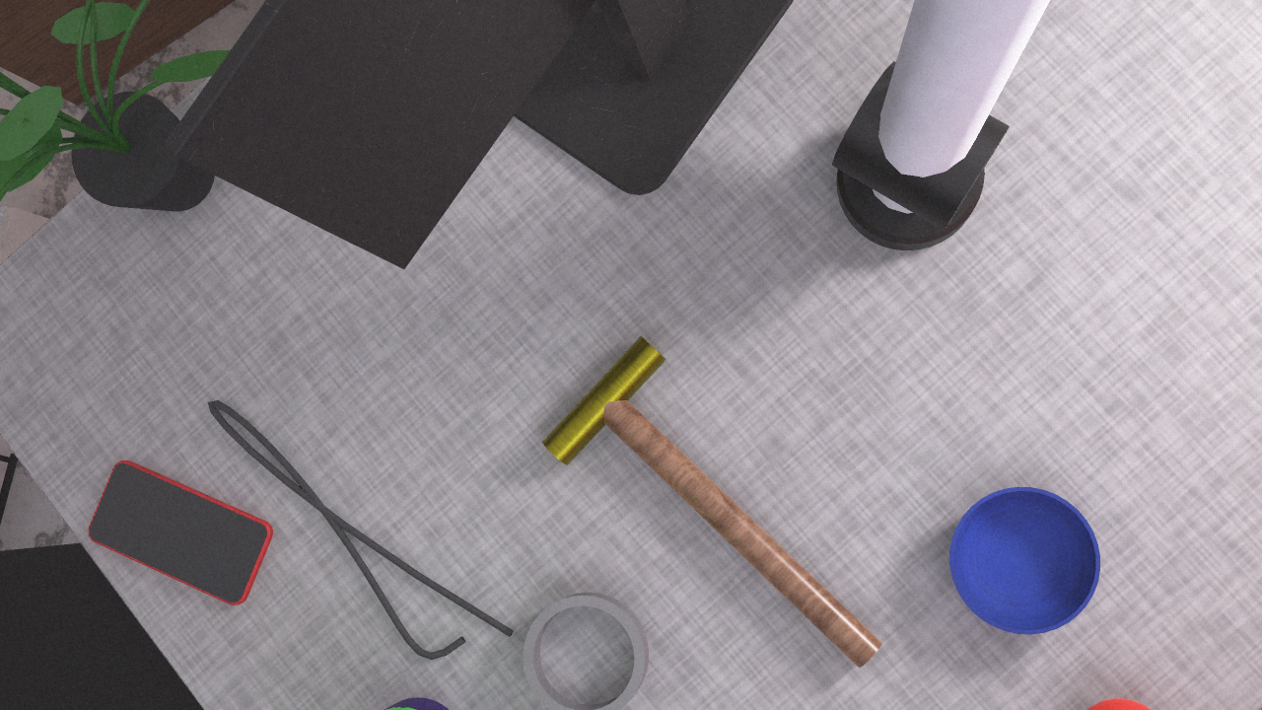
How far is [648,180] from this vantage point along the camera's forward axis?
3.145 ft

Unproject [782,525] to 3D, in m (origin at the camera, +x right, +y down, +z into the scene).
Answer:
(0.113, 0.127, 0.930)

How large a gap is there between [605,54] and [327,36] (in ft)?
1.361

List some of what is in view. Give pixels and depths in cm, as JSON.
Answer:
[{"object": "phone", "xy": [180, 532], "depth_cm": 98.8}, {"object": "bowl", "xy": [1024, 560], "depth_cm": 90.0}]

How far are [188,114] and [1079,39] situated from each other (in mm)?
671

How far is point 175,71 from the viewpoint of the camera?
2.764 ft

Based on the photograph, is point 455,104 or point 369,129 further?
point 455,104

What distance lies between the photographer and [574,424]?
93.3 centimetres

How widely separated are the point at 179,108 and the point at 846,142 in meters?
0.562

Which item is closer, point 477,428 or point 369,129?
point 369,129

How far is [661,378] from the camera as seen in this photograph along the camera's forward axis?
0.953 m

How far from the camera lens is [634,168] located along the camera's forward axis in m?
0.961

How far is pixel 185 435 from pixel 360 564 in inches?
7.15

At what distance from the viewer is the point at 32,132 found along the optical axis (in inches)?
31.91

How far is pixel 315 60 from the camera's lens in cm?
58.9

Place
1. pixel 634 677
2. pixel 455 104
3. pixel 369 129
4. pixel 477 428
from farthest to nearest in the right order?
1. pixel 477 428
2. pixel 634 677
3. pixel 455 104
4. pixel 369 129

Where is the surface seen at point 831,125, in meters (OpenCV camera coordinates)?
(0.154, -0.176, 0.953)

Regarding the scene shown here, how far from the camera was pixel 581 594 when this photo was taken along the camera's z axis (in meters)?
0.935
